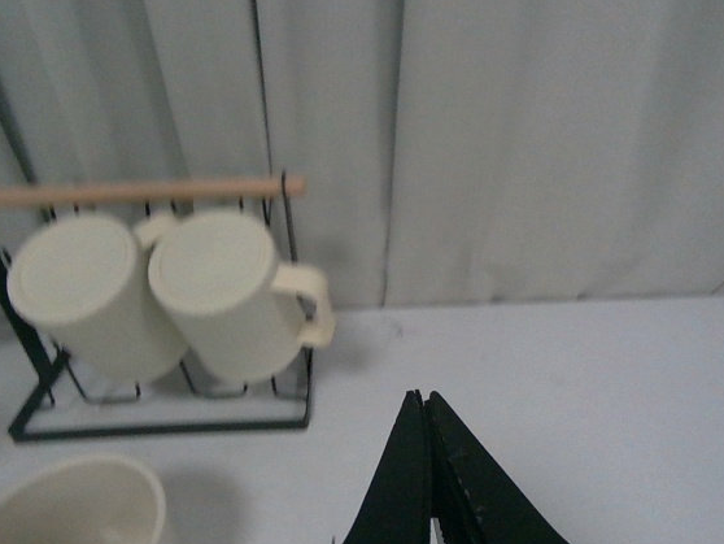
From the lens, the curtain at x=528, y=123 is about 39 cm away.
Of the cup at x=62, y=527 and the spot at x=609, y=318, the one farther from the camera is the spot at x=609, y=318.
Between the spot at x=514, y=342 and the spot at x=572, y=140, the nearer to the camera turns out to be the spot at x=572, y=140.
The spot at x=43, y=140 appears at a camera distance of 39 cm.
